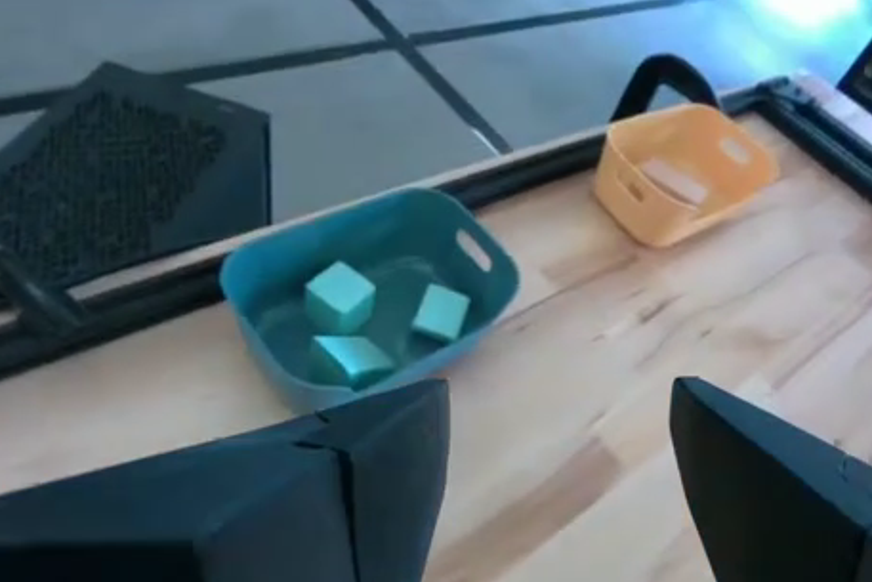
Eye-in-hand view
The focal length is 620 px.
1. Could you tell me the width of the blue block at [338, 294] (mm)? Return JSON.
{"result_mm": 40}
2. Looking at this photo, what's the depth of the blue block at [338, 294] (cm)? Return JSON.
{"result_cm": 36.5}
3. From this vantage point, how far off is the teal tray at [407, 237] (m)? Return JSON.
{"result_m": 0.417}
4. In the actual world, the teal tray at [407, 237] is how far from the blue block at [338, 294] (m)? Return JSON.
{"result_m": 0.073}
